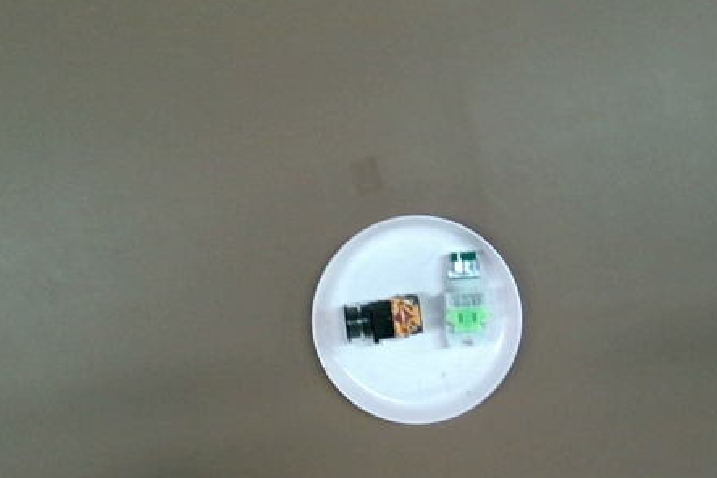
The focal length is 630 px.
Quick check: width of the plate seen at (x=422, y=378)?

18.6 centimeters.

